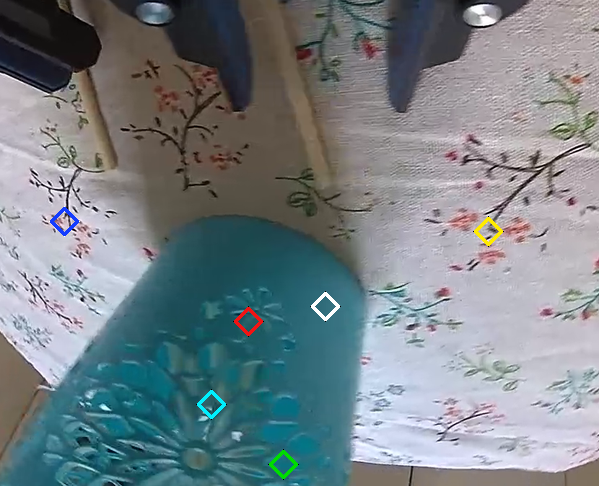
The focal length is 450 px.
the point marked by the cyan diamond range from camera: 11.2 centimeters
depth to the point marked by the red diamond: 13.7 centimeters
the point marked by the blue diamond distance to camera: 21.3 centimeters
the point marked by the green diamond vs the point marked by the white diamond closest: the point marked by the green diamond
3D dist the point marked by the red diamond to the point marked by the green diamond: 4.6 centimeters
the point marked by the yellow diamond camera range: 14.9 centimeters
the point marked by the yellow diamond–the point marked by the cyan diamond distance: 10.9 centimeters
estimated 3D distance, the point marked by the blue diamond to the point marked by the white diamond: 14.9 centimeters
